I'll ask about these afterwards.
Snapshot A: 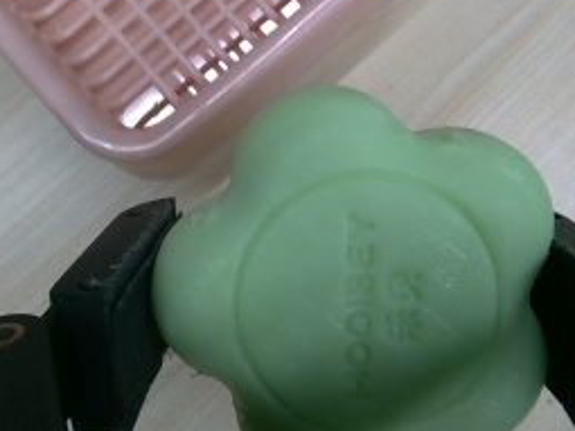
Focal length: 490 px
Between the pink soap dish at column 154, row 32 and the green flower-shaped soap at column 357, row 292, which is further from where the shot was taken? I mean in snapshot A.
pink soap dish
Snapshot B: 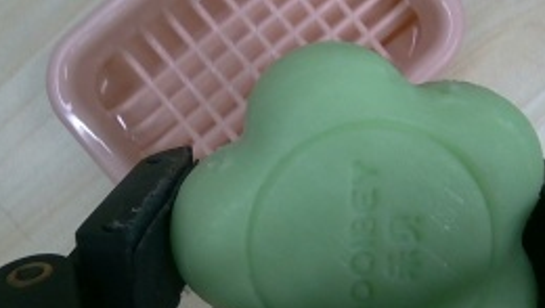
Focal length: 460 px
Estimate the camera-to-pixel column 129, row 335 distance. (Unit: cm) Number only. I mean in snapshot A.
7.4
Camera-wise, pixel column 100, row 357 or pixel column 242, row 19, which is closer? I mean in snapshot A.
pixel column 100, row 357
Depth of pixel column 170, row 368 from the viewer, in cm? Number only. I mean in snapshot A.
16.2
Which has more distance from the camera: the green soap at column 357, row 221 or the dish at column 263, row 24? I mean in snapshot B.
dish
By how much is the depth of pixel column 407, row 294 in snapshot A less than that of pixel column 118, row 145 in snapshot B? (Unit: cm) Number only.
7.5
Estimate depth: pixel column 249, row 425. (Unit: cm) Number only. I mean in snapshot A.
8.0
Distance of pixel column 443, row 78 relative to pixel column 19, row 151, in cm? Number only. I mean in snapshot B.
16.4
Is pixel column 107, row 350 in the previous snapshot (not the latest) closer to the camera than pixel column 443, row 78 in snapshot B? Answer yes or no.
yes
